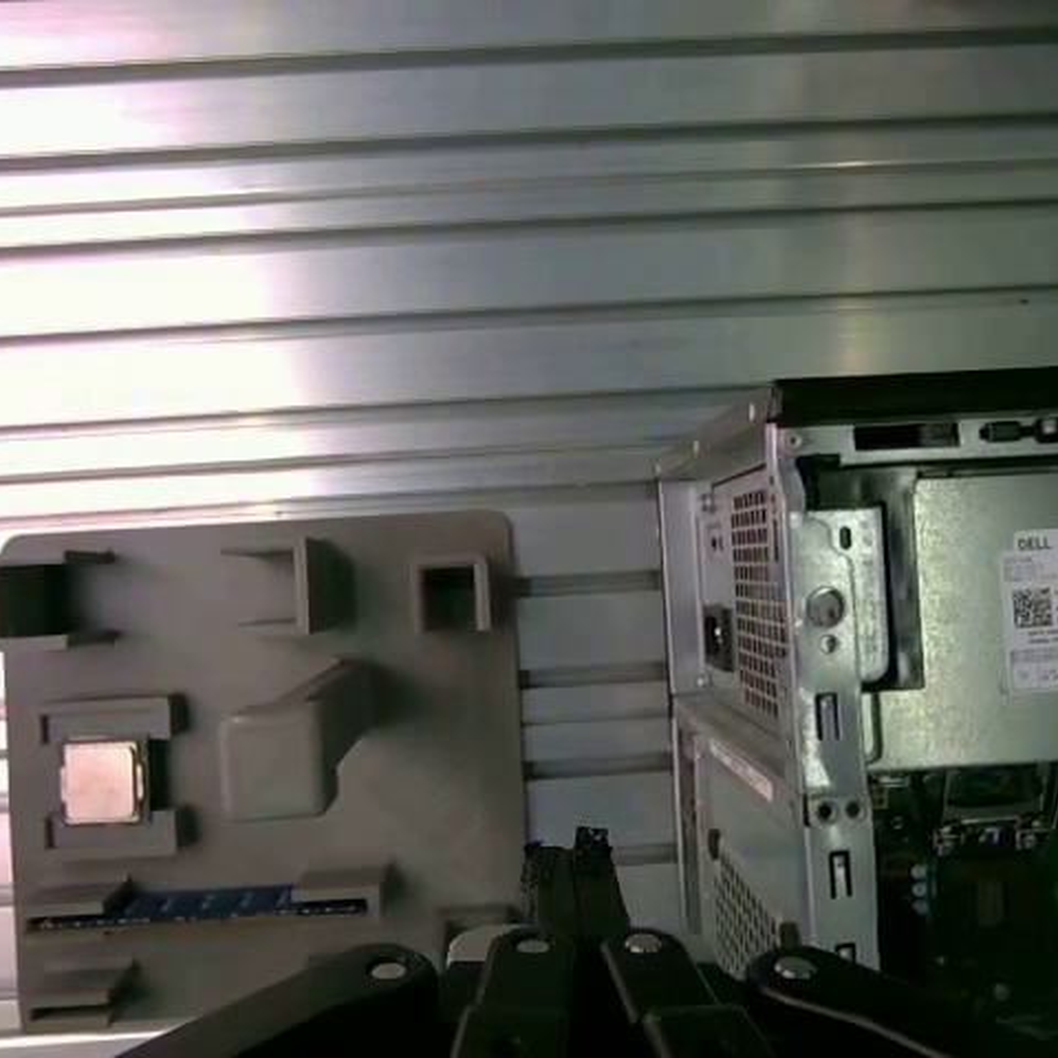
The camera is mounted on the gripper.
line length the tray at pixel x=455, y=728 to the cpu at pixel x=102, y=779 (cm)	14.6
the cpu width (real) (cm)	3.4
